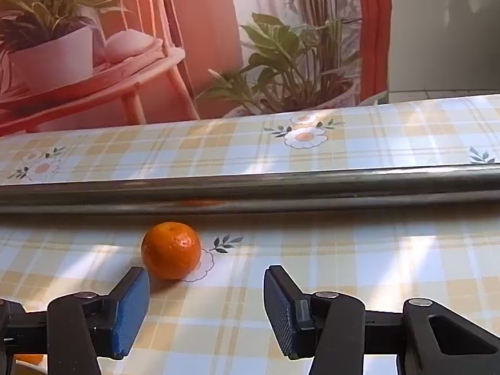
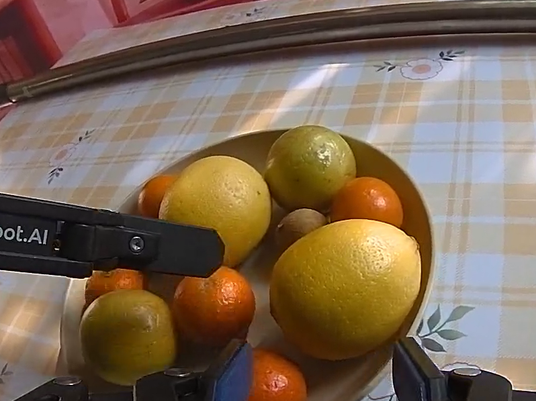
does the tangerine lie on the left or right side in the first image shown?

left

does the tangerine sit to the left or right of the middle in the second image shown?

right

